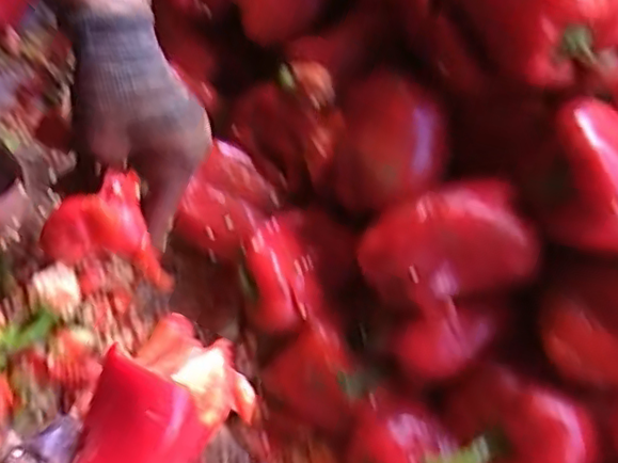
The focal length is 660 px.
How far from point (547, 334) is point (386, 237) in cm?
11.5

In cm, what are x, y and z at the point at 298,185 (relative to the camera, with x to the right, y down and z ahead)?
(-0.9, -3.7, 53.6)

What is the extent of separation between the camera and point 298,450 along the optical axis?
52.3 cm

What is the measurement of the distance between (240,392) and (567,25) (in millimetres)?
302

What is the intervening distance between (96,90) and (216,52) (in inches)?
9.26

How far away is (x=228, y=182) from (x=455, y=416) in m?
0.248

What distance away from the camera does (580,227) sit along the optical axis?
1.302 ft

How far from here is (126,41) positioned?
36.6 cm

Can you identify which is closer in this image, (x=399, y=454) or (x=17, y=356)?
(x=399, y=454)

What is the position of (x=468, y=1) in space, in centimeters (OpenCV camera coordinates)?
(11.2, -16.1, 46.7)

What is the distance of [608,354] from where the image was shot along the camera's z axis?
39.8cm

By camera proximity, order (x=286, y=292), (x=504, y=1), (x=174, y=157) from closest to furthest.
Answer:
(x=174, y=157), (x=504, y=1), (x=286, y=292)

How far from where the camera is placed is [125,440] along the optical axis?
0.249 metres

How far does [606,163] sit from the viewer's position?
0.389 m

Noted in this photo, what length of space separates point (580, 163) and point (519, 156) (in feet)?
0.309

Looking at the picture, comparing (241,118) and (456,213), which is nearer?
(456,213)

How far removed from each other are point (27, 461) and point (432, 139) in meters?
0.393

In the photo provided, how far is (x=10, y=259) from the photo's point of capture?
0.550m

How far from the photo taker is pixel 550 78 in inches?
17.28

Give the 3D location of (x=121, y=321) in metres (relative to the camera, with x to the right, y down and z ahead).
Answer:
(-0.156, 0.075, 0.550)

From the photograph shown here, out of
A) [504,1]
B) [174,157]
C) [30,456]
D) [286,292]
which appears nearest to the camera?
[30,456]

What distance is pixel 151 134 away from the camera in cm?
37.4

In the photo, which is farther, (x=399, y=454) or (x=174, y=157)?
(x=399, y=454)
